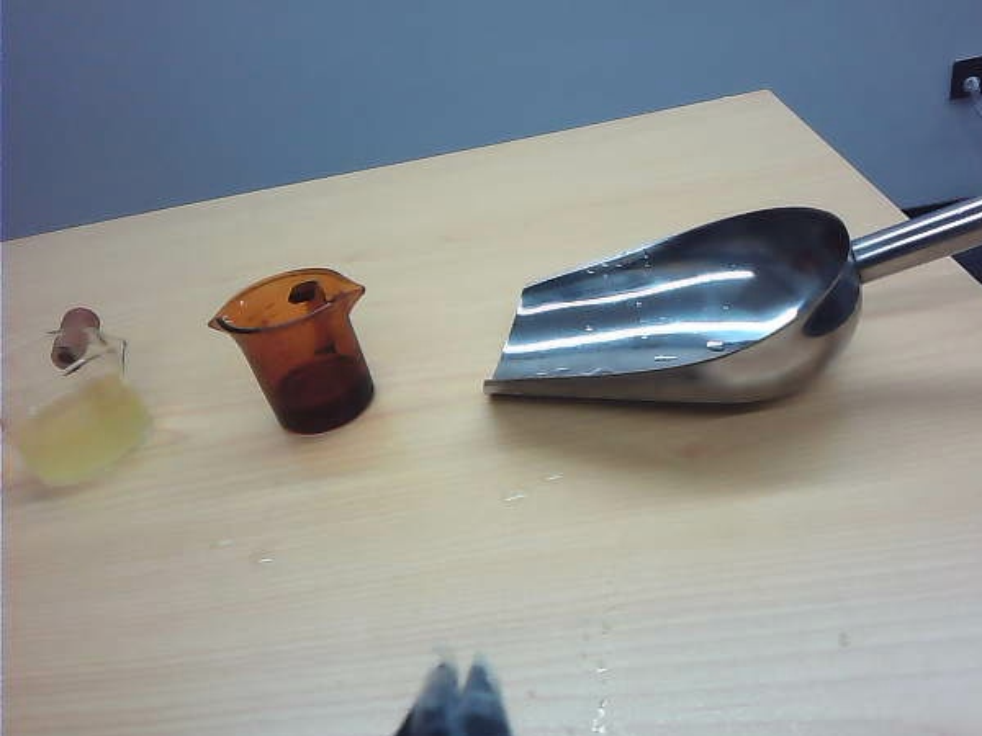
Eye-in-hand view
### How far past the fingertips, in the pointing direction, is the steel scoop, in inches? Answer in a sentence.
The gripper's remaining advance to be level with the steel scoop is 9.6 inches.

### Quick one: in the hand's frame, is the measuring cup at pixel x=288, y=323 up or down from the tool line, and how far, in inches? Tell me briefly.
The gripper should go 2.5 inches down.

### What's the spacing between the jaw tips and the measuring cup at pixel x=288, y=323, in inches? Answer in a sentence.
The distance from the fingertips to the measuring cup at pixel x=288, y=323 is 10.1 inches.

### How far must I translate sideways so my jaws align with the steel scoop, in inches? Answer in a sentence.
I need to move sideways to line up with the steel scoop, and the move is 3.7 inches to the right.

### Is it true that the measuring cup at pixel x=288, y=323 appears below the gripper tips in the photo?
No.

